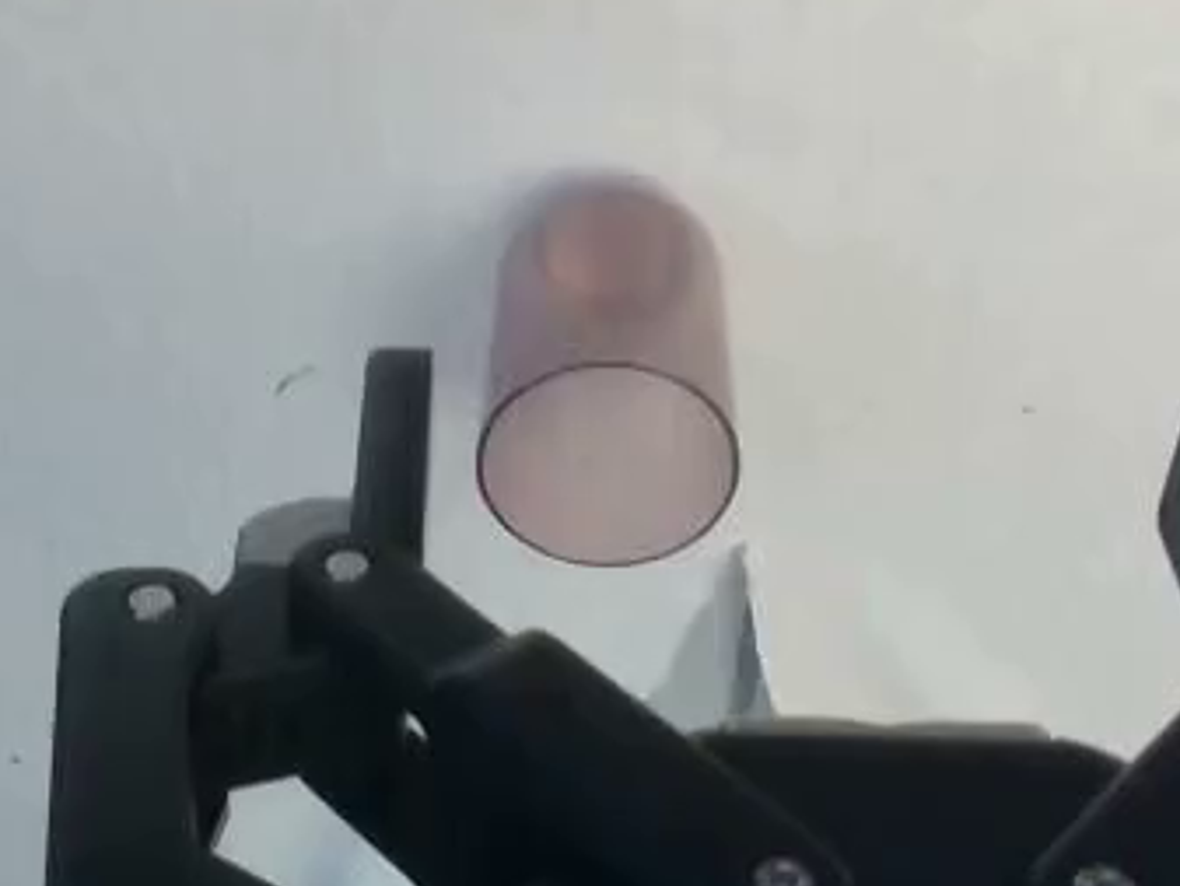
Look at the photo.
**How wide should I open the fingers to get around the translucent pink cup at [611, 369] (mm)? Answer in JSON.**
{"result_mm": 67}

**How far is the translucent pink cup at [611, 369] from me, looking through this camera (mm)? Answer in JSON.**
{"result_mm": 532}

